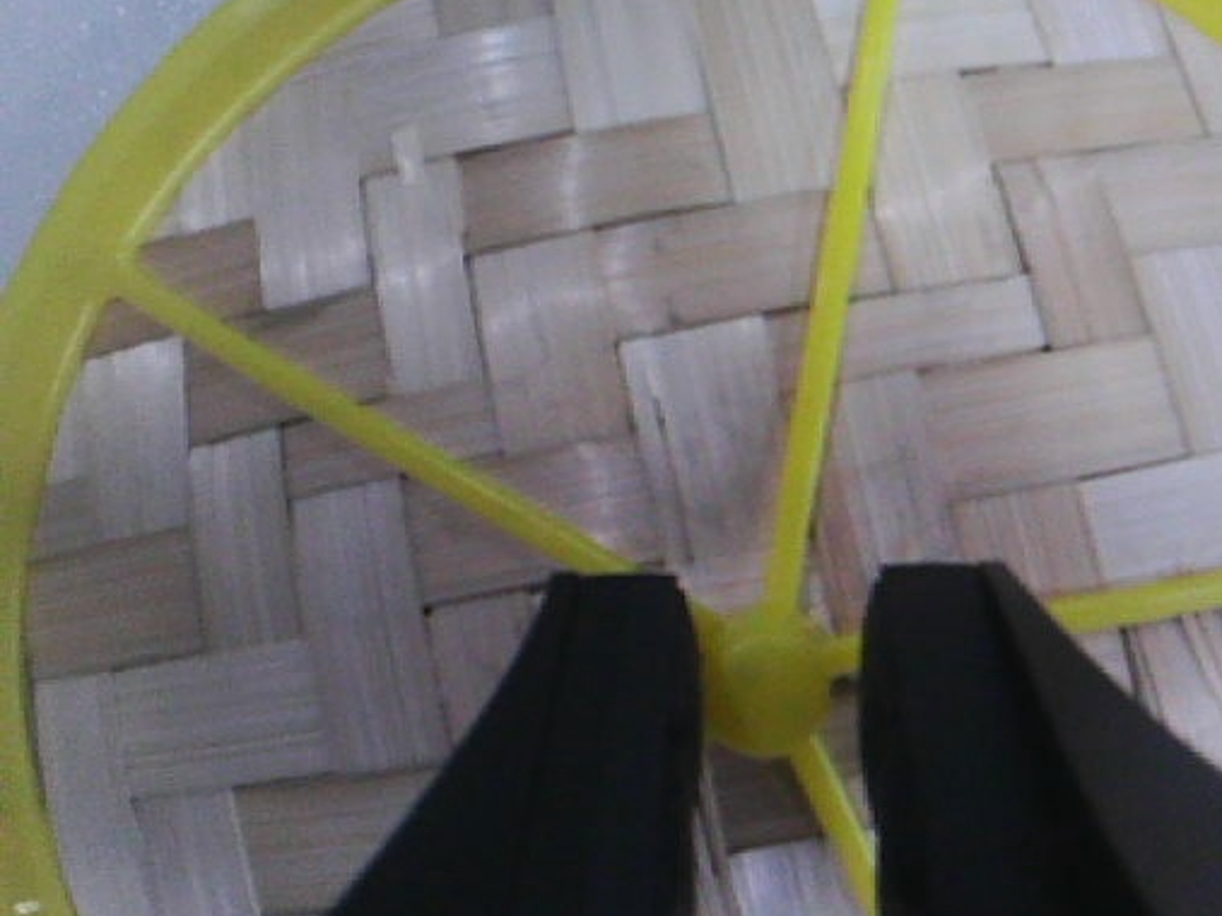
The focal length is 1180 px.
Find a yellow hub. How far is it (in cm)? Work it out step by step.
Position in the image: (767, 654)
Opposite edges: (767, 611), (767, 755)
Apparent size = 755 - 611 = 144 px
Physical size ~ 1.6 cm
Distance = focal length * physical size / apparent size = 1180 * 1.6 / 144 = 13.1 cm
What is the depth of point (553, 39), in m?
0.15
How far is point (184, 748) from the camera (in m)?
0.15
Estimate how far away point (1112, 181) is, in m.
0.15
